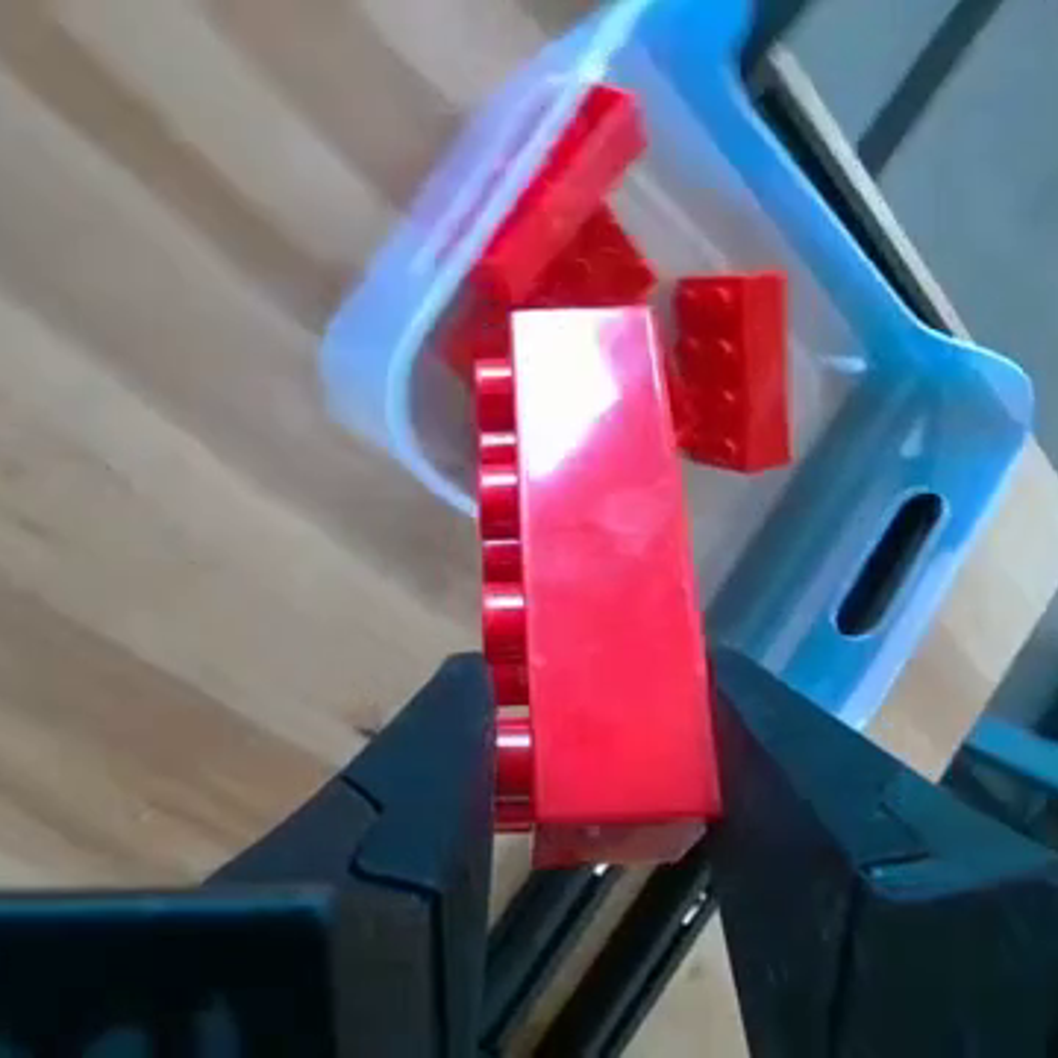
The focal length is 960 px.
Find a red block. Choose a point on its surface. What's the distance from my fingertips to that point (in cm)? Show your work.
Where the fingertips would meet: at (591, 692), depth ≈ 10.9 cm
Red block: at (727, 307), depth ≈ 29.9 cm
Forward = object depth − fingertip depth = 29.9 − 10.9 = 19.0 cm
Right of the fingertips ≈ 6.1 cm
Down from the fingertips ≈ -8.8 cm
Straight-line distance = √(forward² + right² + down²) = √(19.0² + 6.1² + (-8.8)²) = 21.8 cm
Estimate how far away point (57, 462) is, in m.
0.250
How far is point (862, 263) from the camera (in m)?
0.293
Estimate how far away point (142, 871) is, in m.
0.287
